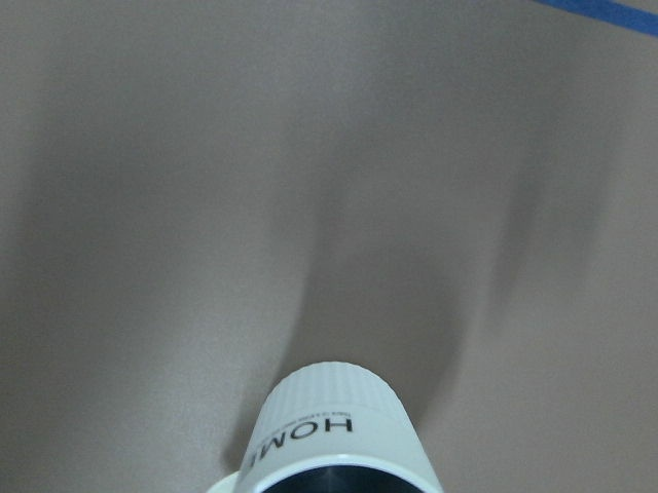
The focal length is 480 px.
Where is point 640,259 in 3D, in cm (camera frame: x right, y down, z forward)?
(15.7, 0.7, 24.0)

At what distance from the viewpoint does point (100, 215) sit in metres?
0.23

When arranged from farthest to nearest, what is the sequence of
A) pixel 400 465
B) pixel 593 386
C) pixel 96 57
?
pixel 593 386
pixel 96 57
pixel 400 465

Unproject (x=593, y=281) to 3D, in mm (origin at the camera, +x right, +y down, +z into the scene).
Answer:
(133, 19, 241)

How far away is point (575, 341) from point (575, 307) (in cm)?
1.8

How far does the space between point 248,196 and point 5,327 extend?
0.453 feet

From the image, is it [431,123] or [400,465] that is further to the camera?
[431,123]

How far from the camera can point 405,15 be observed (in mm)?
227

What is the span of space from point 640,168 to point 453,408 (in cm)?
15.2

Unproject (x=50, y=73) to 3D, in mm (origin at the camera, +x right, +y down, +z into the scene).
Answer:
(-133, -82, 226)

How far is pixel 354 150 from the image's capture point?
9.14 inches

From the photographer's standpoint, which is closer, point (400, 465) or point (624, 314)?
point (400, 465)

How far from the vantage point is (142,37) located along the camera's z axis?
0.23 meters

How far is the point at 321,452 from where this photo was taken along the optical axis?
15.2 cm

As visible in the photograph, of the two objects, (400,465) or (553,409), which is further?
(553,409)

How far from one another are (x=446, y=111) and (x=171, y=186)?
5.47 inches

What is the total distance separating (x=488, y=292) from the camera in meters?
0.24

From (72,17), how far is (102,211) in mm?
92

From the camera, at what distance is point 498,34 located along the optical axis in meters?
0.23

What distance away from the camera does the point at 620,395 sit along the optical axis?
0.809 feet

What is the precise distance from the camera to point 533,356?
0.24 meters

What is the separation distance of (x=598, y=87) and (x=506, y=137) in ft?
0.17

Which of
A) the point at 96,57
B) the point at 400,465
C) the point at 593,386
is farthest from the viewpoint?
the point at 593,386
